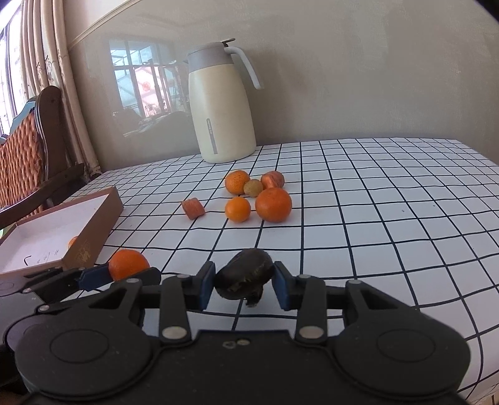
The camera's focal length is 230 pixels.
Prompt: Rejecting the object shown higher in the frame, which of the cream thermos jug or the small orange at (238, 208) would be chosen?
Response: the small orange

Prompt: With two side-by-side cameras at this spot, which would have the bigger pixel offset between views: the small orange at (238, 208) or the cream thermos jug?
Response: the small orange

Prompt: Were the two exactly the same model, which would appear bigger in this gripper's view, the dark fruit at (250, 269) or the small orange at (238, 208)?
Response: the dark fruit

